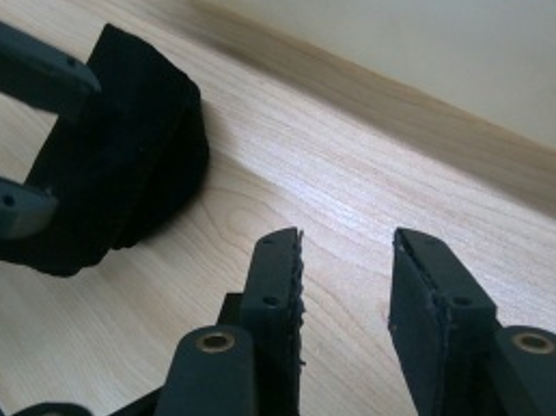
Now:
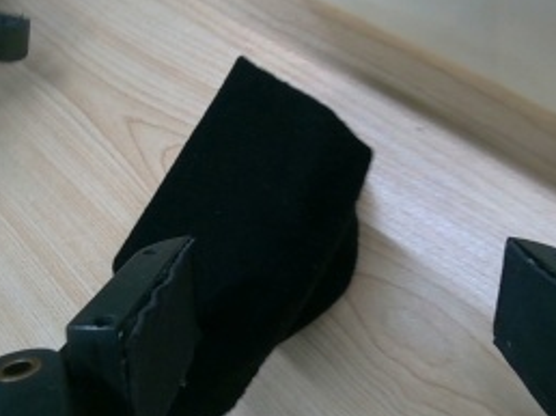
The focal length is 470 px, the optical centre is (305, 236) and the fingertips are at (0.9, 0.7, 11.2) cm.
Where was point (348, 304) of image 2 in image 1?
[203, 210]
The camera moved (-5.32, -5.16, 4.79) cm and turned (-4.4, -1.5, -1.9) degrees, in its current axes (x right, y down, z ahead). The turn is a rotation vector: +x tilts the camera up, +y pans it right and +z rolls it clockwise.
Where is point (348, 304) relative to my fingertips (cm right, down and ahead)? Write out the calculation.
Same point in image 1: (203, 210)
Lens distortion: small
With the camera's turn undone = (203, 210) rotated by (4.4, 1.5, 1.9) degrees = (217, 171)
Disparity in y = 171 − 304 = -133 px
Pixels from centre = 171 − 236 = -65 px
Depth = (focal length × move down − pixels from centre × move ahead) / disparity = (470 × (-5.16) − (-65) × 4.79) / (-133) = (-2425.2 − (-311.35)) / (-133) = -2113.85 / (-133) = 15.9 cm
Right of the camera = (x − centre x) × depth / focal length = (348 − 305) × 15.9 / 470 = 1.5 cm
Down from the camera = (y − centre y) × depth / focal length = (304 − 236) × 15.9 / 470 = 2.3 cm
Offset = (right, down, depth) − fingertips = (1.5, 2.3, 15.9) − (0.9, 0.7, 11.2) = (0.6, 1.6, 4.7) cm
Would closing now pinch that exact spot? no
